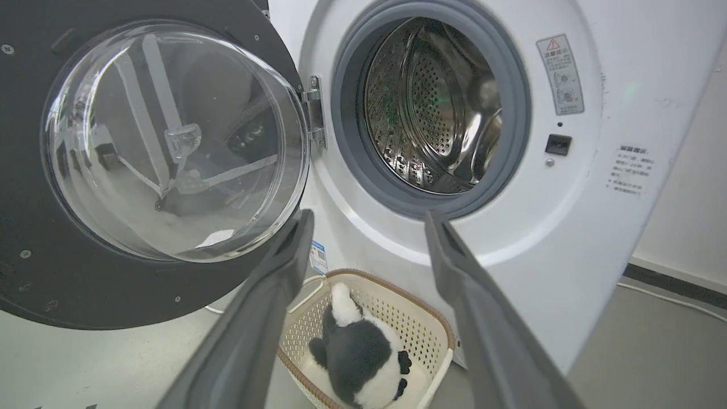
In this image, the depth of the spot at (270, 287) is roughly seventy-seven millimetres.
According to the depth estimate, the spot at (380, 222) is five hundred fifty-three millimetres from the camera.
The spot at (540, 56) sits two hundred eighty-five millimetres from the camera.
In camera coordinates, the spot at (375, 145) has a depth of five hundred eighty-four millimetres.
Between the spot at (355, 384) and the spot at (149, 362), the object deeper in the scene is the spot at (149, 362).
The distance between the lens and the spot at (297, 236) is ninety-four millimetres.
